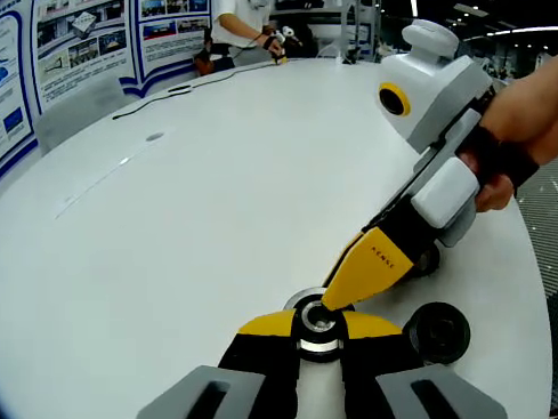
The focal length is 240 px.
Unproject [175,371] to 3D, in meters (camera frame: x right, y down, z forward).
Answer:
(-0.069, 0.100, 0.116)

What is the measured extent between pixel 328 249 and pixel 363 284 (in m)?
0.070

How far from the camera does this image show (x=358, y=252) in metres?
0.116

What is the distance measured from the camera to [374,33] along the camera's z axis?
263.2cm

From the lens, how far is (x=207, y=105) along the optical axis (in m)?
0.559

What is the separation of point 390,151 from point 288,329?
0.956 ft

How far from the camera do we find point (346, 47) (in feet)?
6.319

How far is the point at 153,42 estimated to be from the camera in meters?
1.659

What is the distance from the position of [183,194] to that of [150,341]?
167 millimetres

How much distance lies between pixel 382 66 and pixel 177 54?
102.82 inches

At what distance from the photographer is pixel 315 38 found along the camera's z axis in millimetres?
2058

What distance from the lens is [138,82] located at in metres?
1.759

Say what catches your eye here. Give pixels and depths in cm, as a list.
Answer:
- small metal wheel [315,321]: 12.5 cm

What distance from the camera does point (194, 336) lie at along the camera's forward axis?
0.447 ft

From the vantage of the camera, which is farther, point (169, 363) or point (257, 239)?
point (257, 239)

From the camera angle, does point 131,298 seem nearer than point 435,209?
No

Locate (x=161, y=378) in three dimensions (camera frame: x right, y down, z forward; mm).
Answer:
(-79, 105, 111)

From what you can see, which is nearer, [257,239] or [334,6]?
[257,239]
